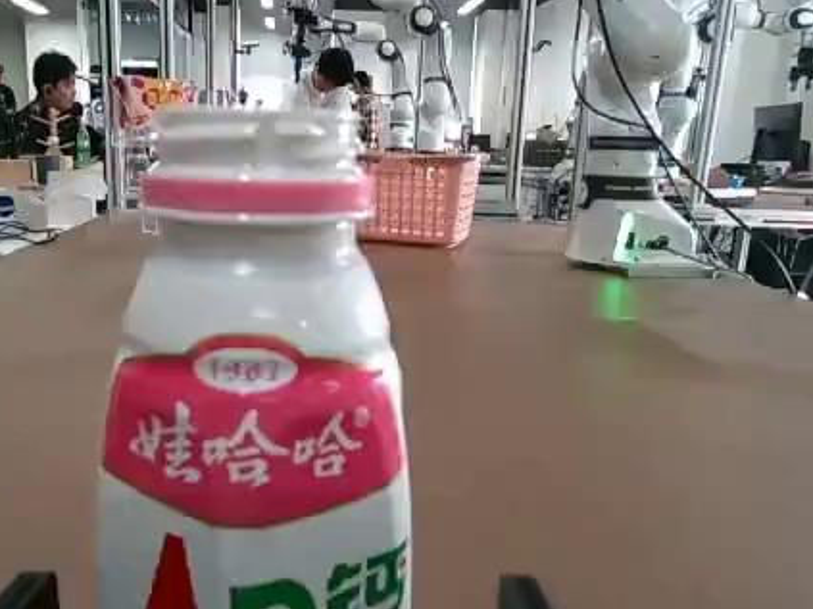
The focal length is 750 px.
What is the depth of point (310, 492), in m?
0.118
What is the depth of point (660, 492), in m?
0.430
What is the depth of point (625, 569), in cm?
35.1
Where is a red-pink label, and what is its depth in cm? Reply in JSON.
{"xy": [246, 433], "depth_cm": 11.5}
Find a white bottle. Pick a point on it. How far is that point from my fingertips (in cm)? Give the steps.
Where the fingertips would meet: at (284, 585), depth ≈ 15.6 cm
White bottle: at (254, 494), depth ≈ 11.6 cm
Forward = object depth - fingertip depth = 11.6 - 15.6 = -4.0 cm
Right of the fingertips ≈ -0.3 cm
Down from the fingertips ≈ -2.7 cm
Straight-line distance = √(forward² + right² + down²) = √((-4.0)² + (-0.3)² + (-2.7)²) = 4.8 cm
